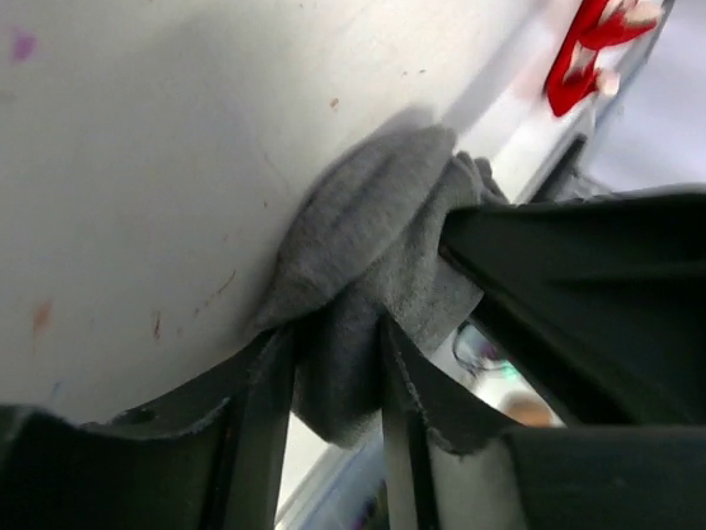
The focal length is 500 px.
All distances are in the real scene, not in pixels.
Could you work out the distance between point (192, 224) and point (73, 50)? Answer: 4.0 cm
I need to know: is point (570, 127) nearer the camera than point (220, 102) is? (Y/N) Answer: N
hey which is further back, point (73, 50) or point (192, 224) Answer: point (192, 224)
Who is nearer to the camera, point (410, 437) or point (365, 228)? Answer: point (410, 437)
